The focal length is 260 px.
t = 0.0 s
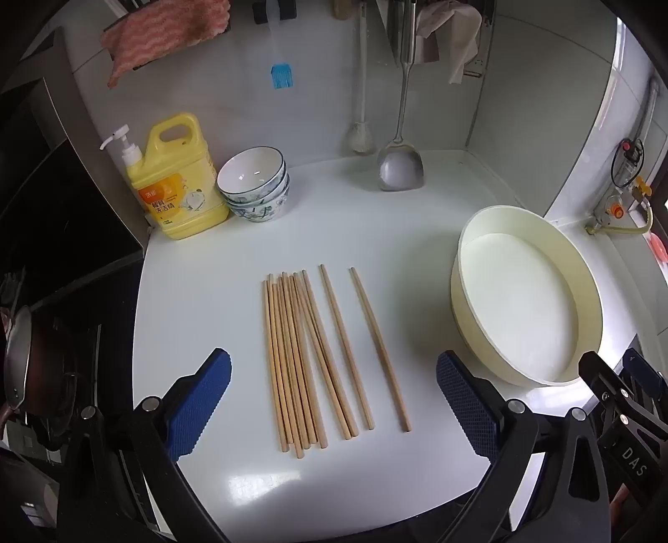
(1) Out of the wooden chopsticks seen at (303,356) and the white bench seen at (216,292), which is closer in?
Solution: The wooden chopsticks
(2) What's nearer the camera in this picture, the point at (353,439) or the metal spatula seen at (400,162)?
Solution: The point at (353,439)
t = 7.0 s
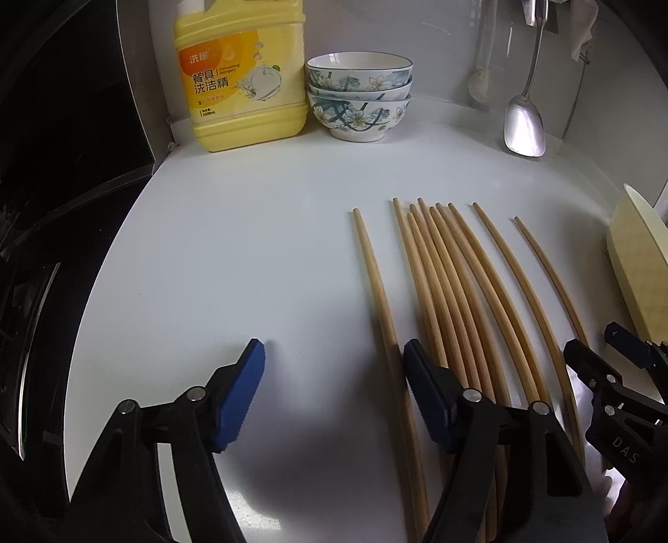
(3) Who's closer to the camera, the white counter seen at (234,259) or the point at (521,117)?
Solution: The white counter seen at (234,259)
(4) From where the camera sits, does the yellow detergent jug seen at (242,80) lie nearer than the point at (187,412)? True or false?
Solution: False
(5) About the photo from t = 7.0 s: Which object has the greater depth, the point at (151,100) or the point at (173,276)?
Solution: The point at (151,100)
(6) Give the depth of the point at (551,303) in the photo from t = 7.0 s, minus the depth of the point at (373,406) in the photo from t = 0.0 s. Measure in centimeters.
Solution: -13.8 centimetres
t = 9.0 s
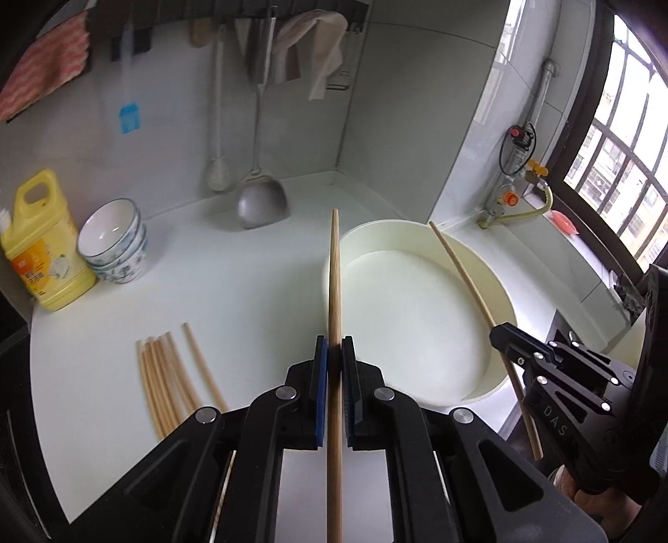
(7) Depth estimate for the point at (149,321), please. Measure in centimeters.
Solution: Approx. 28.9 centimetres
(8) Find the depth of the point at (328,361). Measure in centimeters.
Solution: Approx. 11.4 centimetres
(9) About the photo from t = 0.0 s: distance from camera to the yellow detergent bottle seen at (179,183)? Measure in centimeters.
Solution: Approx. 32.9 centimetres
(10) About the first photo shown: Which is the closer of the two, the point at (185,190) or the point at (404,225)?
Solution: The point at (185,190)
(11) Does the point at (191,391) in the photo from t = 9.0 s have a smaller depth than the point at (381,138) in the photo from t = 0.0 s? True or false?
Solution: True
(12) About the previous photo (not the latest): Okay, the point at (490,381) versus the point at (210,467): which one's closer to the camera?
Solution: The point at (210,467)
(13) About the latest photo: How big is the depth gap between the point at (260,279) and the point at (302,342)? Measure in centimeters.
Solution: Approx. 5.3 centimetres
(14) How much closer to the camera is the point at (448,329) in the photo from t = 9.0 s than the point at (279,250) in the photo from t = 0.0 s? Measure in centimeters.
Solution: 6.2 centimetres
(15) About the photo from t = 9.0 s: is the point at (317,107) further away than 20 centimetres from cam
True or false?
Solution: True
